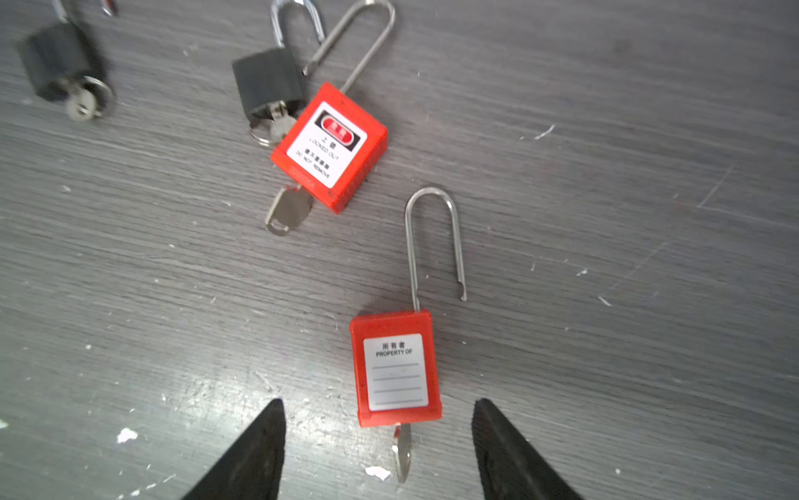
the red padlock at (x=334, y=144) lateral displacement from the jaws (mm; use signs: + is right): -21
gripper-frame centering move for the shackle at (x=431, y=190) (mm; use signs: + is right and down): 29, -48
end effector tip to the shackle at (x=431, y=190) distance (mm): 103
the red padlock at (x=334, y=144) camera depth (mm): 134
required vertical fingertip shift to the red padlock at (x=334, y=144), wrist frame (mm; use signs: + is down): -70
